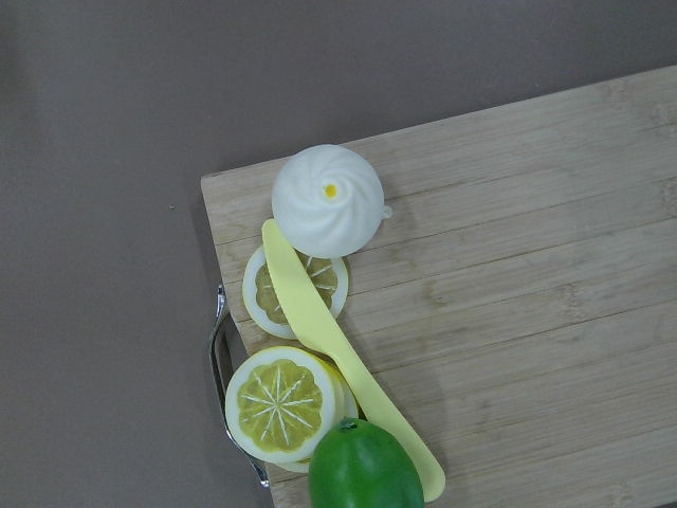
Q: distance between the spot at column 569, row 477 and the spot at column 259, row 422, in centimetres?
About 17.0 centimetres
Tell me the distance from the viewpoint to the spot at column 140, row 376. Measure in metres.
About 0.284 metres
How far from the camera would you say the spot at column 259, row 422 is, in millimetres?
About 251 millimetres
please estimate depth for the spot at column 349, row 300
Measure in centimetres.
About 27.2 centimetres
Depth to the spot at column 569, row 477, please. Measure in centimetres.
About 26.7 centimetres
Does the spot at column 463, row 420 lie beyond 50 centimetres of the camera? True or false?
False
